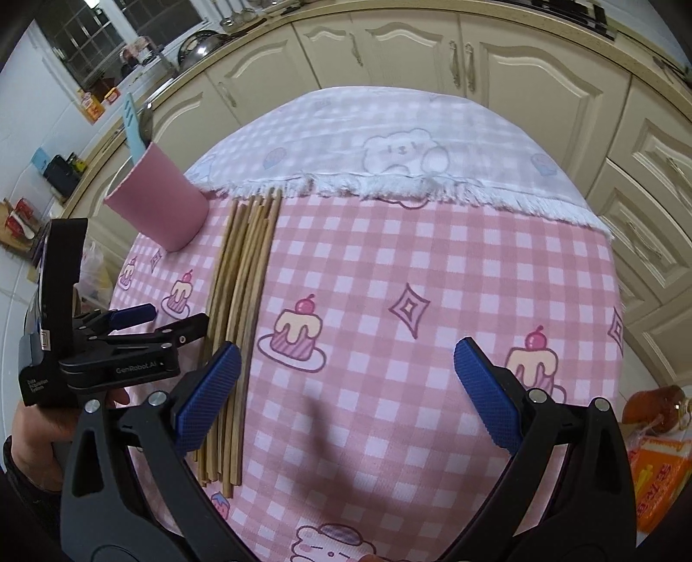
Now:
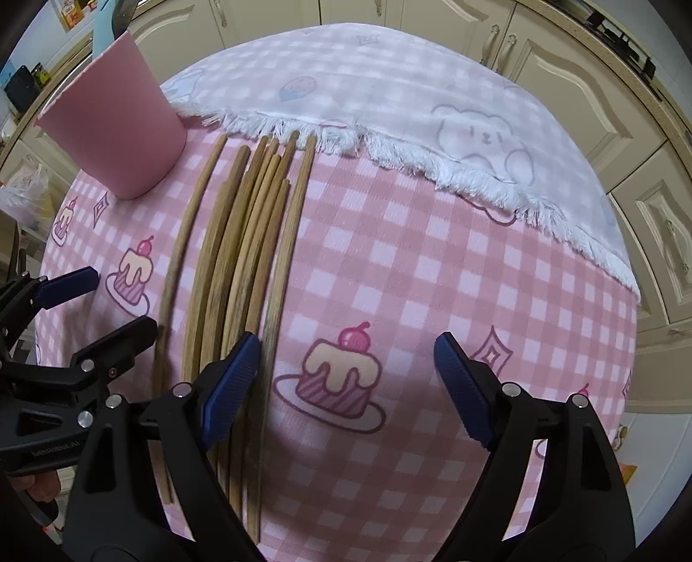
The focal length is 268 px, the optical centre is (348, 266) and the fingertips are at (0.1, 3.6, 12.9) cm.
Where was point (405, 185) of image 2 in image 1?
[338, 203]
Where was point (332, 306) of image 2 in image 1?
[292, 288]
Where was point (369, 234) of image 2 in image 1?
[314, 240]
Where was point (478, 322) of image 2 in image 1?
[394, 282]
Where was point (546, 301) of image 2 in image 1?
[465, 256]
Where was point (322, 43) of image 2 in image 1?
[291, 117]
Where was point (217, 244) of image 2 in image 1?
[227, 265]
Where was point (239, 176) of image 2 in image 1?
[239, 223]
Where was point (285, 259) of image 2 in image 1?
[262, 266]
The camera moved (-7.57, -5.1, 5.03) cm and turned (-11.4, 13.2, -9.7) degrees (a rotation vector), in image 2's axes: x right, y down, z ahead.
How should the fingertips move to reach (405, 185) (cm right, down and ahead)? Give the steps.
Match in image 1: (338, 203)
Lens distortion: small
With the camera's turn undone = (338, 203) rotated by (11.4, -13.2, 9.7) degrees = (289, 134)
Parallax in x = 289 − 405 = -116 px
Pixels from centre = 289 − 348 = -59 px
Depth = (focal length × move right − pixels from centre × move ahead) ÷ parallax = (268 × (-7.57) − (-59) × 5.03) ÷ (-116) = (-2028.76 − (-296.77)) ÷ (-116) = -1731.99 ÷ (-116) = 14.9 cm
Right of the camera ≈ 3.3 cm
Down from the camera ≈ -4.7 cm
From the fingertips = (right, down, depth) − fingertips = (3.3, -4.7, 14.9) − (0.1, 3.6, 12.9) = (3.2, -8.3, 2.0) cm
Between the fingers? no
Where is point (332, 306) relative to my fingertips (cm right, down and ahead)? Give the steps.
Match in image 1: (292, 288)
Lens distortion: small
With the camera's turn undone = (292, 288) rotated by (11.4, -13.2, 9.7) degrees = (224, 218)
Parallax in x = 224 − 332 = -108 px
Pixels from centre = 224 − 348 = -124 px
Depth = (focal length × move right − pixels from centre × move ahead) ÷ parallax = (268 × (-7.57) − (-124) × 5.03) ÷ (-108) = (-2028.76 − (-623.72)) ÷ (-108) = -1405.04 ÷ (-108) = 13.0 cm
Right of the camera = (x − centre x) × depth ÷ focal length = (332 − 348) × 13.0 ÷ 268 = -0.8 cm
Down from the camera = (y − centre y) × depth ÷ focal length = (306 − 266) × 13.0 ÷ 268 = 1.9 cm
From the fingertips = (right, down, depth) − fingertips = (-0.8, 1.9, 13.0) − (0.1, 3.6, 12.9) = (-0.9, -1.7, 0.1) cm
Between the fingers? maybe
